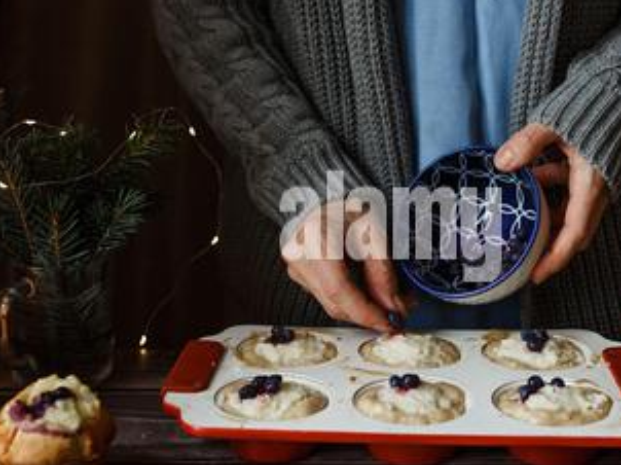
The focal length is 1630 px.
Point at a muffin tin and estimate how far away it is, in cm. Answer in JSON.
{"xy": [430, 437], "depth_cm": 98.1}
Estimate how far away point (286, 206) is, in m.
1.162
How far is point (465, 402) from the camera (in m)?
1.038
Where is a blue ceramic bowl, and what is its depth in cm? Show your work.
Location: (476, 229)
Edges: (451, 301), (494, 151)
Apparent size = sqrt((494 - 451)**2 + (301 - 151)**2) = 156 px
Actual size ~ 10.6 cm
Distance = focal length * actual size / apparent size = 1630 * 10.6 / 156 = 110.8 cm
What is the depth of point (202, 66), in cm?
121.6
